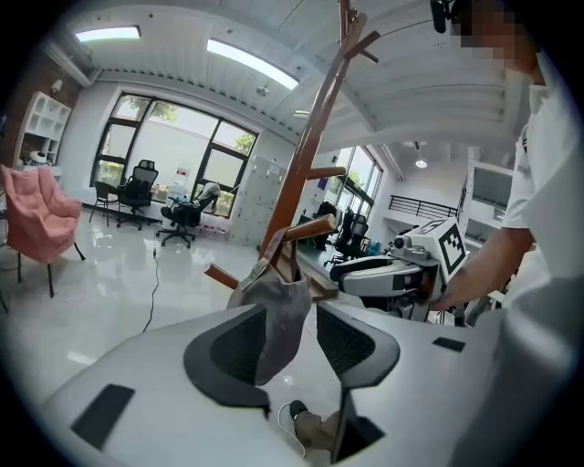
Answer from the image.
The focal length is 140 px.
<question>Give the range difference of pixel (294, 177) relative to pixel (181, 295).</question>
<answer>That's about -0.86 m.</answer>
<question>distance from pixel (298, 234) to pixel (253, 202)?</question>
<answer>I'd say 2.75 m.</answer>
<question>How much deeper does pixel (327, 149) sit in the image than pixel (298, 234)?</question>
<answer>My estimate is 2.53 m.</answer>
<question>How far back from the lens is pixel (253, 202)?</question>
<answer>Pixel (253, 202) sits about 2.71 m away.</answer>
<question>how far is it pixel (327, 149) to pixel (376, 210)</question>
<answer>That's roughly 4.50 m.</answer>
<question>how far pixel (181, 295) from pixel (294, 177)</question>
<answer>Approximately 1.52 m.</answer>
